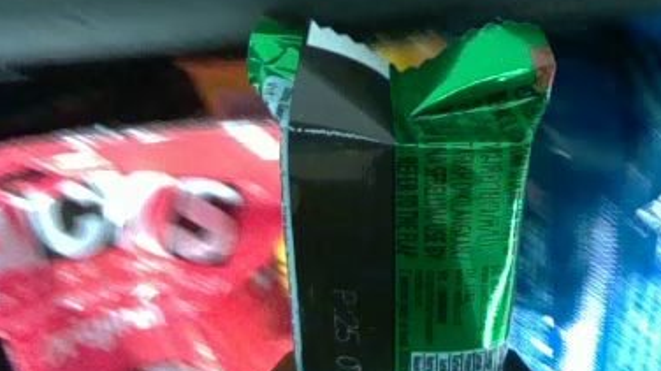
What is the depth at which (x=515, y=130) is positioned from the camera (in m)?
0.06

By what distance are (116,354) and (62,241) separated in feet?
0.09

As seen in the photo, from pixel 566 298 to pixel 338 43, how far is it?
6.1cm

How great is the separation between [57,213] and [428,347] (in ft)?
0.28

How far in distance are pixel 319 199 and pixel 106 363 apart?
0.09 m

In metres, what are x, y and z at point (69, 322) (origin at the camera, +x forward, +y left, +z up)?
(0.129, 0.055, -0.029)

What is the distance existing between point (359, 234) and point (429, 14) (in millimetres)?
31

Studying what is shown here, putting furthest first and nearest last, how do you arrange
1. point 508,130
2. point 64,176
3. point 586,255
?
point 64,176 > point 586,255 > point 508,130

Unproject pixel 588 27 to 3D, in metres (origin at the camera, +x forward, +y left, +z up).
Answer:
(0.077, -0.036, 0.022)

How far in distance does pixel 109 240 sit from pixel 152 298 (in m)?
0.01

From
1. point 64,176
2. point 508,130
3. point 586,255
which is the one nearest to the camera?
point 508,130

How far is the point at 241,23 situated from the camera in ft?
0.25

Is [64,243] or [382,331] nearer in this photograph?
[382,331]

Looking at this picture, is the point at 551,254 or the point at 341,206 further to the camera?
the point at 551,254

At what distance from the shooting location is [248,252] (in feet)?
0.40

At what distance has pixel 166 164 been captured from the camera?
116 millimetres

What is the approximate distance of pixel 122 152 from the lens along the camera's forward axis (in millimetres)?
115

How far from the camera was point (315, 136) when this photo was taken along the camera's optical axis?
0.07 m

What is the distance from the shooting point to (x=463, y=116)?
0.06 m

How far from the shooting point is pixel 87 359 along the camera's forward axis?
0.13 metres

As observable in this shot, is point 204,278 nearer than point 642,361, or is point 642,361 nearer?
point 642,361

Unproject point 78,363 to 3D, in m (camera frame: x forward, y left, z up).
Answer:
(0.132, 0.055, -0.039)

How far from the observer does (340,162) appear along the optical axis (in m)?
0.07
